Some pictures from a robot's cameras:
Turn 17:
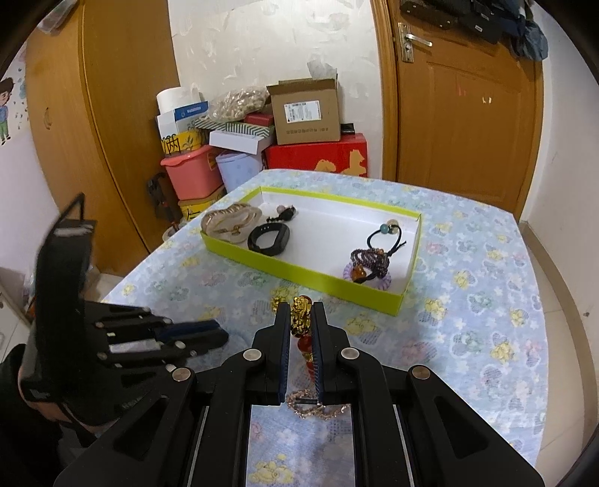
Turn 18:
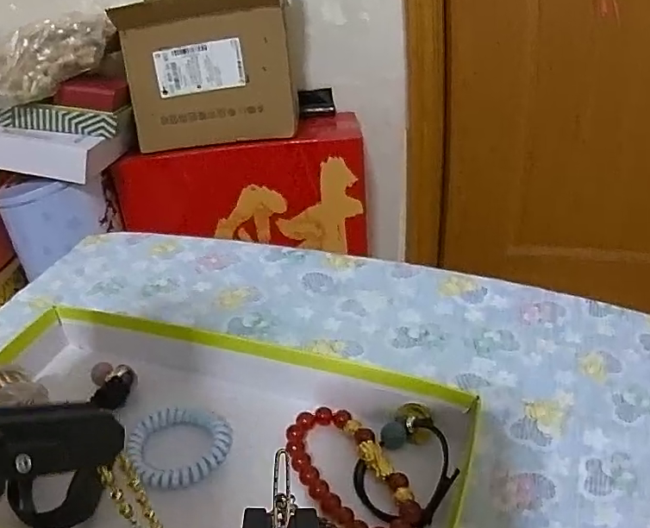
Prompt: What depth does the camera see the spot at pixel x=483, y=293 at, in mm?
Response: ~370 millimeters

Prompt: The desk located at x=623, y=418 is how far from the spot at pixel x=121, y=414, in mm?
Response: ~289 millimeters

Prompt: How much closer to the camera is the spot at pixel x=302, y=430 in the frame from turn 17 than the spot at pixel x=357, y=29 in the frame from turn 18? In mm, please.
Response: 719 millimeters

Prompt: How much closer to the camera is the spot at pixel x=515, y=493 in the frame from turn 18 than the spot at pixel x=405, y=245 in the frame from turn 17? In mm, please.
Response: 56 millimeters

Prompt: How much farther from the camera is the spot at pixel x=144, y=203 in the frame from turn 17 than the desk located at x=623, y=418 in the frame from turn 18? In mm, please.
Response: 514 millimeters

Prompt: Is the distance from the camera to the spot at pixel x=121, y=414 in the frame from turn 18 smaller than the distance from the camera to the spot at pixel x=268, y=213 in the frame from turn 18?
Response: yes

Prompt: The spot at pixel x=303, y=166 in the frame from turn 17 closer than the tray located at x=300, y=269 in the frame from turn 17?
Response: no

